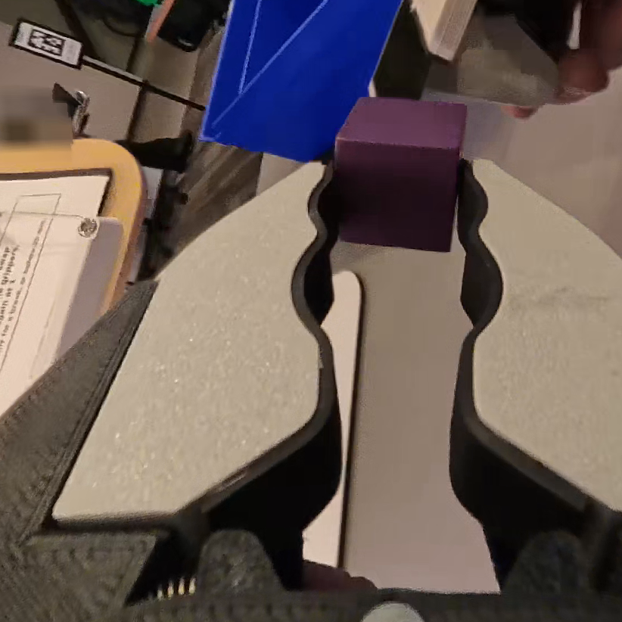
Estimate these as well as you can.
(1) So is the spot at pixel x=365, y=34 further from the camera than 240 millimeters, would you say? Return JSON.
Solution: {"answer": true}
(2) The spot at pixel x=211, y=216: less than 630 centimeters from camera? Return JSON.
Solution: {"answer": true}
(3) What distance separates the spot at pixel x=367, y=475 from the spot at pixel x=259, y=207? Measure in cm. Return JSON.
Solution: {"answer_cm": 29.8}
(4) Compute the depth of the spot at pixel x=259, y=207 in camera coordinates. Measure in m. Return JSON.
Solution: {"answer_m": 0.110}
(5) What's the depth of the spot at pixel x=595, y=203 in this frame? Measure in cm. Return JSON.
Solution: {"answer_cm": 25.9}
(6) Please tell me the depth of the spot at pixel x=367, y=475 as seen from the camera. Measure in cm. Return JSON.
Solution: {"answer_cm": 38.2}
